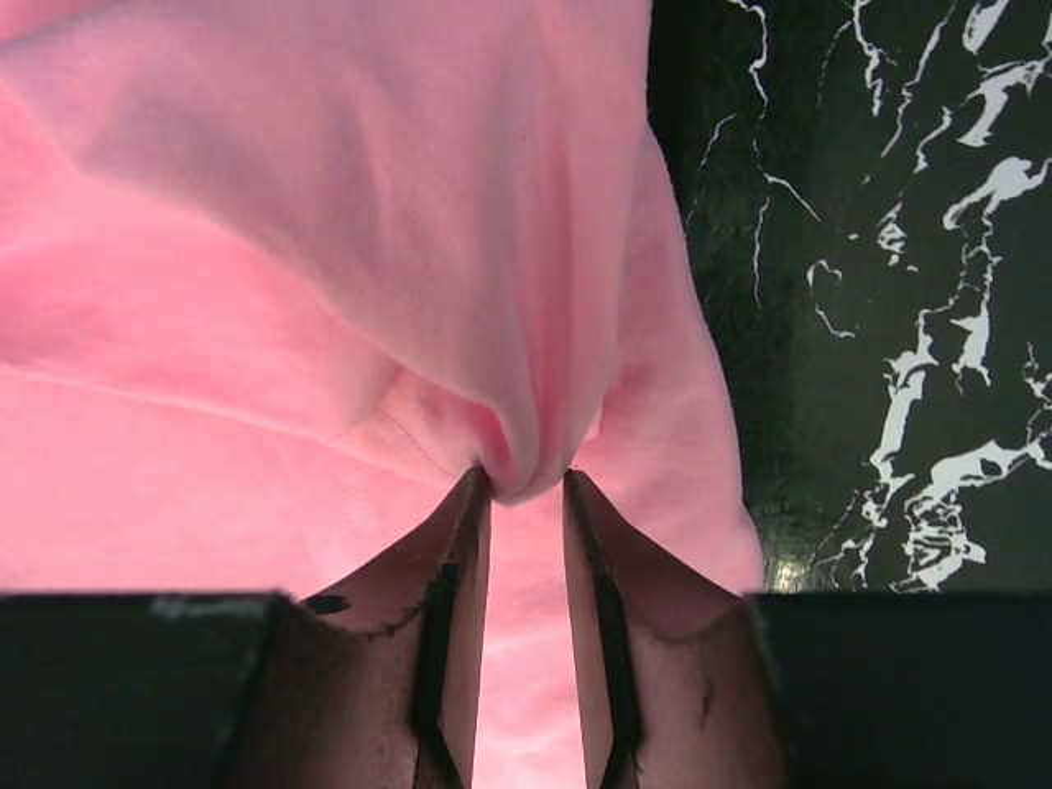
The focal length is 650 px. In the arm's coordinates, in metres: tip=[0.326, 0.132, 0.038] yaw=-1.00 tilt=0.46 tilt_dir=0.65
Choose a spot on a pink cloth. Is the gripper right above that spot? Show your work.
Pink cloth: pixel (337, 253)
Where the gripper would land: (525, 483)
Error right in the picture: about -0.038 m
Error up in the picture: about 0.054 m
Picture right, in the arm's axes = (cos(yaw), sin(yaw)) = (cos(-1.00), sin(-1.00)) = (0.540, -0.841)
Picture up, in the arm's axes = (-sin(yaw), cos(yaw)) = (0.841, 0.540)
Move = error right * picture right + error up * picture up = -0.038 * (0.540, -0.841) + 0.054 * (0.841, 0.540) = (0.025, 0.061) m
Target = tip + move = (0.326, 0.132) + (0.025, 0.061) = (0.351, 0.193) m
Distance to move = sqrt(0.025^2 + 0.061^2) = 0.066 m
Lined up (within 0.02 m)? 0.066 >= 0.02, so no
